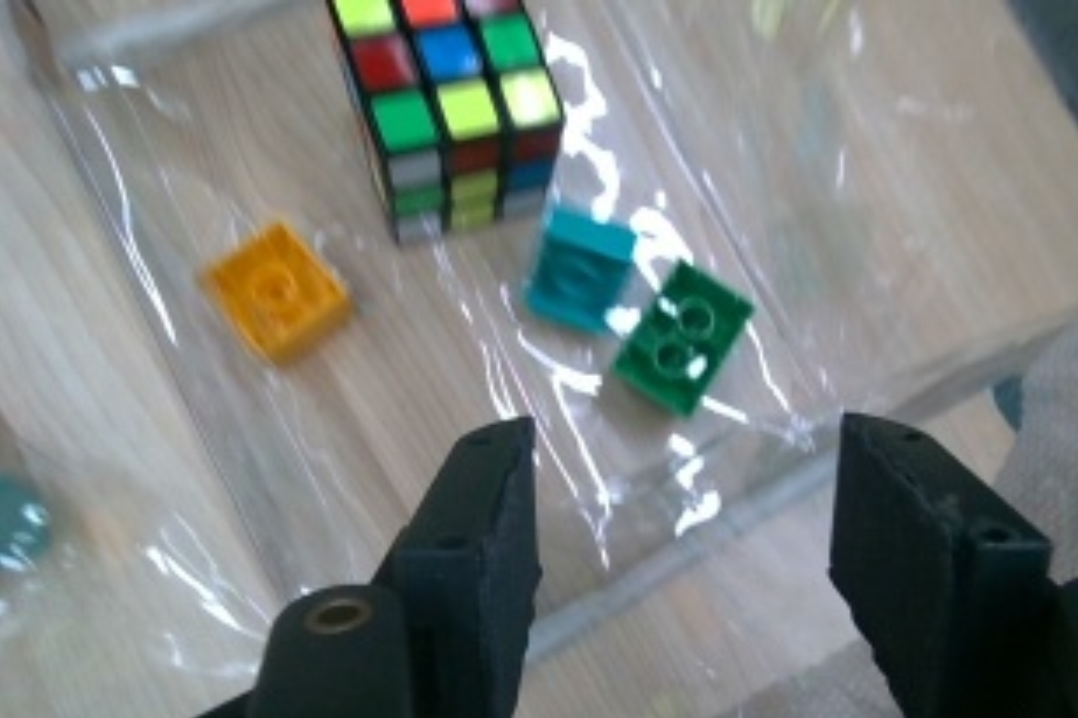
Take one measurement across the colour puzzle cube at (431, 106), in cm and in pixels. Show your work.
True size ≈ 5.4 cm
Edge pixels: (366, 123), (549, 77)
Size in pixels = √((549 − 366)² + (123 − 77)²) = 189 px
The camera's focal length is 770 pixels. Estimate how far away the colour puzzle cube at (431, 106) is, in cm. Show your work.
Depth = focal length × true size / size in pixels = 770 × 5.4 / 189 = 22.0 cm
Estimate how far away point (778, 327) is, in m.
0.288
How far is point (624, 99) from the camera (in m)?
0.290
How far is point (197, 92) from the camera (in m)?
0.257
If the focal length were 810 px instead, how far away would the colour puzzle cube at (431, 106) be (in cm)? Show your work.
Depth = focal length × true size / size in pixels = 810 × 5.4 / 189 = 23.1 cm
